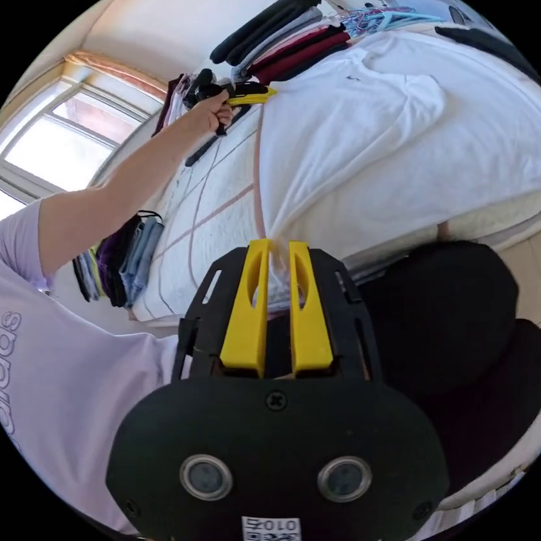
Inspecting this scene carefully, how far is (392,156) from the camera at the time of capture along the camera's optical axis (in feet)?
0.413

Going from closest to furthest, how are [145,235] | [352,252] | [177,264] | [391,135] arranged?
[391,135], [352,252], [177,264], [145,235]

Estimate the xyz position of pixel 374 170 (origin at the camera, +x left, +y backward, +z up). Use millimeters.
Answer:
(-98, -139, 95)

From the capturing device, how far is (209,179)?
0.436 meters

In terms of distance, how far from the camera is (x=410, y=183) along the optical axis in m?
0.125

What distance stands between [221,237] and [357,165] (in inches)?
9.08

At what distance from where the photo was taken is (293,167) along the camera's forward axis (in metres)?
0.188

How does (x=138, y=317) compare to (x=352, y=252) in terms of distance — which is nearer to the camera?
(x=352, y=252)

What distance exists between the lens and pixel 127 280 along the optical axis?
565 mm

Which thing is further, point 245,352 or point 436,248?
point 436,248

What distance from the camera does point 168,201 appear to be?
82.5cm

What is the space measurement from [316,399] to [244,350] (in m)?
0.031

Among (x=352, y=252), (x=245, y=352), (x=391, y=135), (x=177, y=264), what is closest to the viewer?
(x=245, y=352)

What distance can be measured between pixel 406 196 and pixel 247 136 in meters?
0.397

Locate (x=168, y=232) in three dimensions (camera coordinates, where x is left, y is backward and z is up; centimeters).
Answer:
(35.6, -56.2, 12.9)

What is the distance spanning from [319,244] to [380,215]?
7.2 centimetres

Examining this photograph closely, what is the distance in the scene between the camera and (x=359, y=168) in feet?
0.466

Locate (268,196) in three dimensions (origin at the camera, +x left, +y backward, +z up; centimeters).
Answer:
(0.3, -20.1, 8.7)

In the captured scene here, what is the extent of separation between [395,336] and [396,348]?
0.039ft

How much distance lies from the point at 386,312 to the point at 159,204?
1.349m

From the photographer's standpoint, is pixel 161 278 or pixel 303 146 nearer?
pixel 303 146

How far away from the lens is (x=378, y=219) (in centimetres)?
15.4

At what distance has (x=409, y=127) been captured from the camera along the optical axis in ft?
0.344
